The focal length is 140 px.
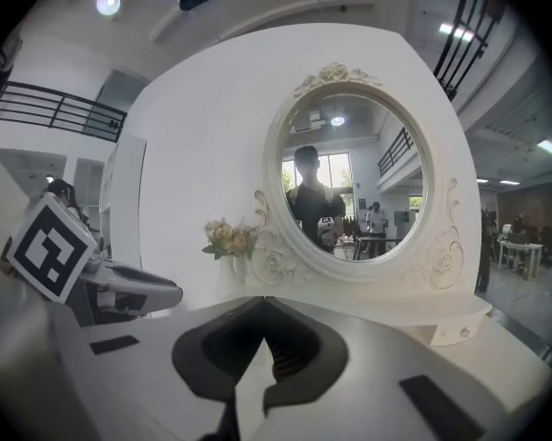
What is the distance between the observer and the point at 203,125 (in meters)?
0.592

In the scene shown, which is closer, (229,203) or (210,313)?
(210,313)

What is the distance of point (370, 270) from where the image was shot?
0.333m

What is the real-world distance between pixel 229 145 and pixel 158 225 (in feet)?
2.238

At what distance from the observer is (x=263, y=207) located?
453 millimetres

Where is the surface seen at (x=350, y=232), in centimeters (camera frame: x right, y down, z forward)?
(21.1, 3.4, 38.4)

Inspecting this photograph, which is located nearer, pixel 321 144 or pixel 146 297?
pixel 146 297

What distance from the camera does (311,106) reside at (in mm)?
424

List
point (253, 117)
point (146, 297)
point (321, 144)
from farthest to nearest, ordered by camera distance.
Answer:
point (253, 117) → point (321, 144) → point (146, 297)

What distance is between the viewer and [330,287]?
37.5 centimetres

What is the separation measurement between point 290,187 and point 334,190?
13.2 centimetres

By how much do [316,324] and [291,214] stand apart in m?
0.369

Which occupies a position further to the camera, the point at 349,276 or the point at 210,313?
the point at 349,276

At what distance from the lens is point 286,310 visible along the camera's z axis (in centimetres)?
8.1

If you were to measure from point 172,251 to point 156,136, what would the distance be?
95.5 centimetres

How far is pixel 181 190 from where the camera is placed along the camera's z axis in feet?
2.083

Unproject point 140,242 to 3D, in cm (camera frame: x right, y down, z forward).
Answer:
(-111.3, 17.4, 89.7)

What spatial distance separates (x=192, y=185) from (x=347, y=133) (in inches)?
25.78

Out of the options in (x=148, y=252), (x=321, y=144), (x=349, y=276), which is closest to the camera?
(x=349, y=276)

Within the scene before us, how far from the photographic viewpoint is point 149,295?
110mm

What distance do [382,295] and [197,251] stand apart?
698 mm

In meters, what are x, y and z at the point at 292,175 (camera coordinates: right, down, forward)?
(0.051, -0.141, 0.442)

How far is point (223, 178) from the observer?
518 millimetres
